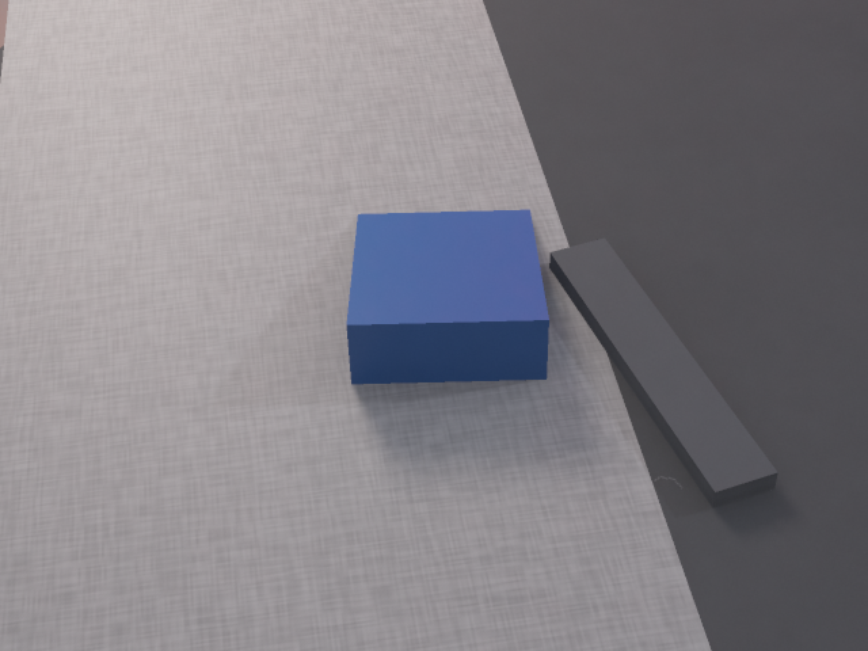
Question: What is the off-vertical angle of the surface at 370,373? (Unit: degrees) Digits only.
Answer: 0

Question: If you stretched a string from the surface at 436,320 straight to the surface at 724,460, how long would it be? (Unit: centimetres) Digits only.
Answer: 10.3

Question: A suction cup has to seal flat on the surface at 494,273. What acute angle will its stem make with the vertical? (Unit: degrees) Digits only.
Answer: 16

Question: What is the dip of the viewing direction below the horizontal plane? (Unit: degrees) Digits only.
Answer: 42

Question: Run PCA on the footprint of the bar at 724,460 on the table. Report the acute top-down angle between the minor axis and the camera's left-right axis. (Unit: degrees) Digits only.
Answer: 20

